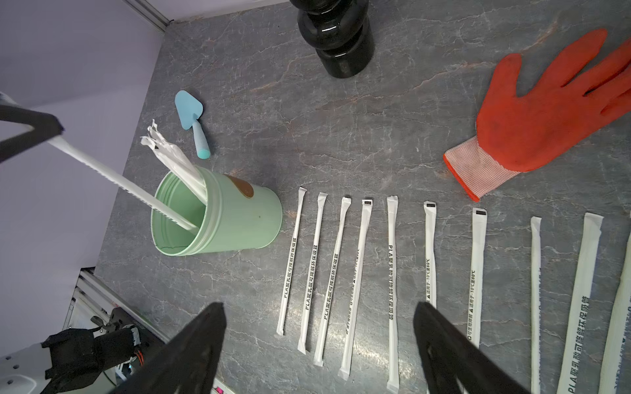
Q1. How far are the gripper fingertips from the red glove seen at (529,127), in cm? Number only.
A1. 31.9

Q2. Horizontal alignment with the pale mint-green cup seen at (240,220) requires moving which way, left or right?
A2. left

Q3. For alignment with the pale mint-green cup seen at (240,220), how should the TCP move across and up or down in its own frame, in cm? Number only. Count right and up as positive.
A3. [-10.6, -7.8]

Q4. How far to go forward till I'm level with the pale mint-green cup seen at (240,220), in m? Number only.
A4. 0.187

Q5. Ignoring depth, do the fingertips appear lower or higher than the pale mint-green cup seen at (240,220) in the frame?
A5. lower

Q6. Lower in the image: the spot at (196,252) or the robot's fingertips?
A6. the robot's fingertips

